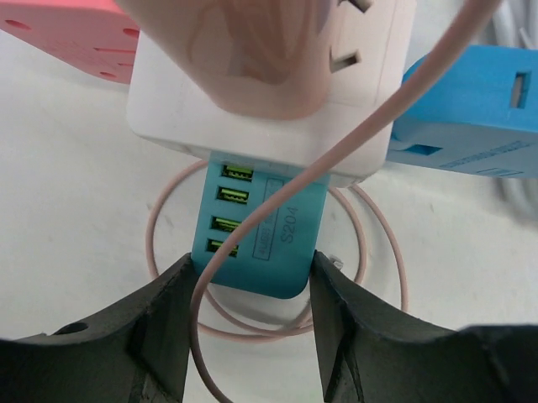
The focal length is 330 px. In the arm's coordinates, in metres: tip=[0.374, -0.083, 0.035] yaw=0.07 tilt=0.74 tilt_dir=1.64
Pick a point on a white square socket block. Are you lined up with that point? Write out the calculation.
White square socket block: at (168, 109)
Going straight down, the gripper lands at: (256, 258)
Offset right in the image ≈ -0.024 m
Offset up in the image ≈ 0.058 m
Image right, in the arm's axes = (cos(yaw), sin(yaw)) = (cos(0.07), sin(0.07)) = (0.998, 0.070)
Image up, in the arm's axes = (-sin(yaw), cos(yaw)) = (-0.070, 0.998)
Move = offset right * image right + offset up * image up = -0.024 * (0.998, 0.070) + 0.058 * (-0.070, 0.998) = (-0.028, 0.056) m
Target = tip + move = (0.374, -0.083) + (-0.028, 0.056) = (0.346, -0.027) m
Length of the move = sqrt((-0.028)^2 + 0.056^2) = 0.063 m
Lined up (within 0.02 m)? 0.063 >= 0.02, so no
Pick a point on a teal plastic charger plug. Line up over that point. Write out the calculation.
Teal plastic charger plug: at (277, 227)
Going straight down, the gripper lands at: (256, 258)
Offset right in the image ≈ 0.009 m
Offset up in the image ≈ 0.017 m
Image right, in the arm's axes = (cos(yaw), sin(yaw)) = (cos(0.07), sin(0.07)) = (0.998, 0.070)
Image up, in the arm's axes = (-sin(yaw), cos(yaw)) = (-0.070, 0.998)
Move = offset right * image right + offset up * image up = 0.009 * (0.998, 0.070) + 0.017 * (-0.070, 0.998) = (0.008, 0.018) m
Target = tip + move = (0.374, -0.083) + (0.008, 0.018) = (0.382, -0.065) m
Length of the move = sqrt(0.008^2 + 0.018^2) = 0.01970 m
Lined up before moving (within 0.02 m)? 0.01970 < 0.02, so yes
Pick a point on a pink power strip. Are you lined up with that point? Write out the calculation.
Pink power strip: at (59, 34)
Going straight down, the gripper lands at: (256, 258)
Offset right in the image ≈ -0.067 m
Offset up in the image ≈ 0.086 m
Image right, in the arm's axes = (cos(yaw), sin(yaw)) = (cos(0.07), sin(0.07)) = (0.998, 0.070)
Image up, in the arm's axes = (-sin(yaw), cos(yaw)) = (-0.070, 0.998)
Move = offset right * image right + offset up * image up = -0.067 * (0.998, 0.070) + 0.086 * (-0.070, 0.998) = (-0.073, 0.081) m
Target = tip + move = (0.374, -0.083) + (-0.073, 0.081) = (0.301, -0.002) m
Length of the move = sqrt((-0.073)^2 + 0.081^2) = 0.109 m
Lined up (within 0.02 m)? 0.109 >= 0.02, so no
